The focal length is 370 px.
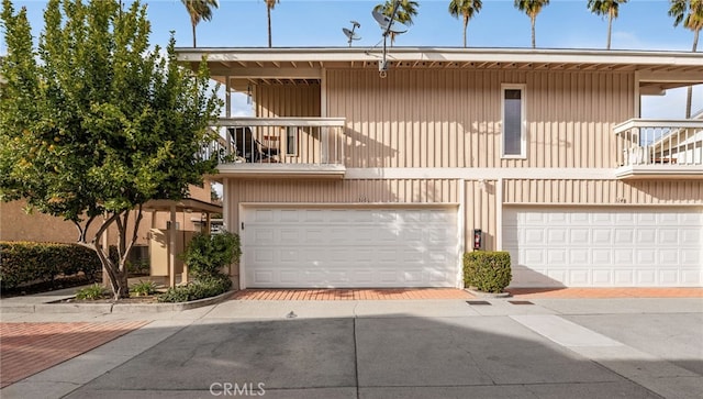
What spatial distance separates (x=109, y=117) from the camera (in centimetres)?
636

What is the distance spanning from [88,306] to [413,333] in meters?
6.16

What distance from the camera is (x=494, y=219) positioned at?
903 centimetres

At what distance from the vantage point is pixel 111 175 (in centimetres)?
640

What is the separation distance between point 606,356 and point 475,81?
6.71 m

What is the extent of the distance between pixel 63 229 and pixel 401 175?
9.52 metres

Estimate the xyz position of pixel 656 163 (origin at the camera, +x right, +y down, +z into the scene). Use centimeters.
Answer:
(741, -88, 897)

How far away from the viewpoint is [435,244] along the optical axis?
9070 millimetres

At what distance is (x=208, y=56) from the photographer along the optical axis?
8.48 m

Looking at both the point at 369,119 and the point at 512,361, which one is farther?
the point at 369,119

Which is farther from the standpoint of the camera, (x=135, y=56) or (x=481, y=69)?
(x=481, y=69)

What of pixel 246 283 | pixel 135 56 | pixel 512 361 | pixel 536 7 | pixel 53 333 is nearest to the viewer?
pixel 512 361

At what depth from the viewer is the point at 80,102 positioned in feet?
21.4

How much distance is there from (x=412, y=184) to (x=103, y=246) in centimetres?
725

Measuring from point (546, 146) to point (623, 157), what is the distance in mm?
1897

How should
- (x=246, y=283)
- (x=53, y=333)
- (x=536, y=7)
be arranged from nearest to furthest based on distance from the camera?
1. (x=53, y=333)
2. (x=246, y=283)
3. (x=536, y=7)

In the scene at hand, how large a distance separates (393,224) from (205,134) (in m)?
4.74

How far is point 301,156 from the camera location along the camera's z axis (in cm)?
934

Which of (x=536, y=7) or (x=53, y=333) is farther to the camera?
(x=536, y=7)

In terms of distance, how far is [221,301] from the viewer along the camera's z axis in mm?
7793

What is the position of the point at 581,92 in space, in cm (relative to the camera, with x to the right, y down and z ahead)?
(577, -267, 925)

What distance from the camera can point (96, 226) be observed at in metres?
11.1

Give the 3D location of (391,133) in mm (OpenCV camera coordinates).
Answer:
(991, -1629, 9117)
